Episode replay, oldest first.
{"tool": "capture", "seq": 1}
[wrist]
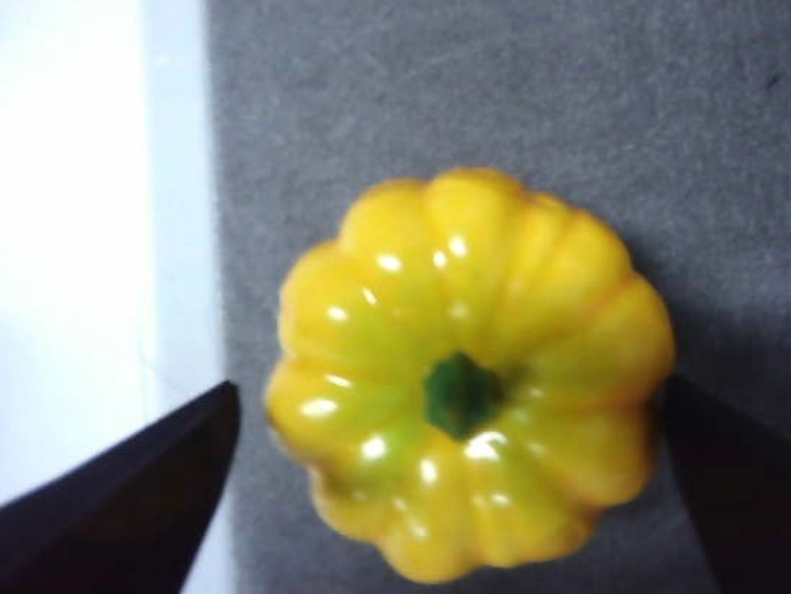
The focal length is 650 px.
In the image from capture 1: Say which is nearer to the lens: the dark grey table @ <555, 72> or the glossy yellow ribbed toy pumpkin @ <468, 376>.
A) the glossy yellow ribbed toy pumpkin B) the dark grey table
A)
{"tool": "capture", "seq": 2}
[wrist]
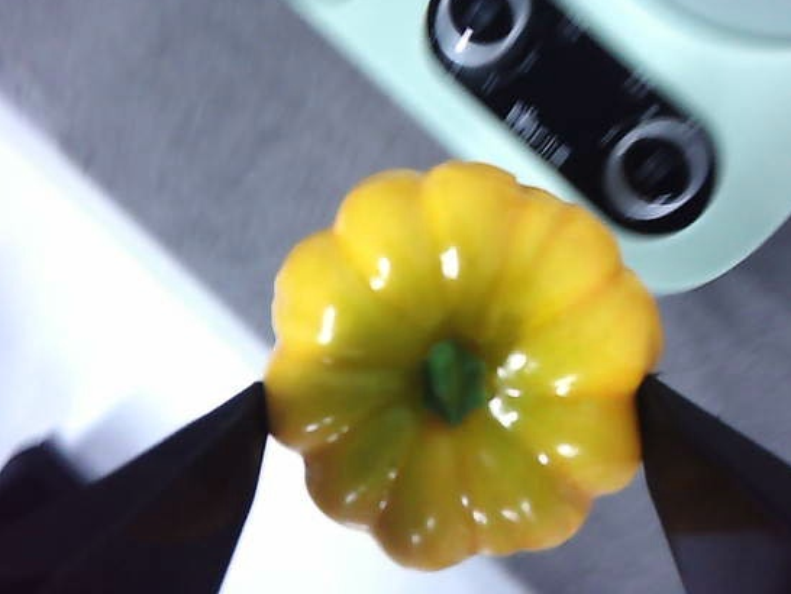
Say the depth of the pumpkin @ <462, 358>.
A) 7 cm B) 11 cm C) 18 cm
B)
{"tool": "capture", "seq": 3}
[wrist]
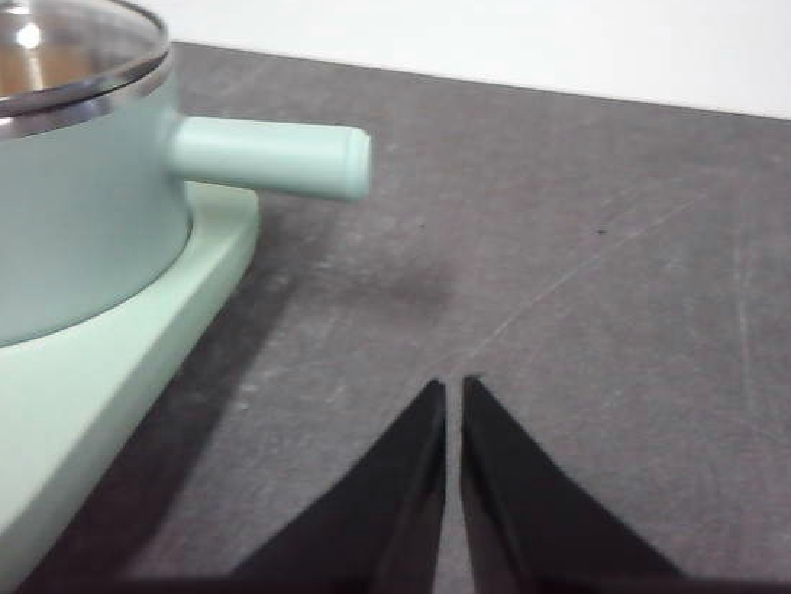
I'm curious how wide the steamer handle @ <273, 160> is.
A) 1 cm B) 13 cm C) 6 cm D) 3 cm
D)
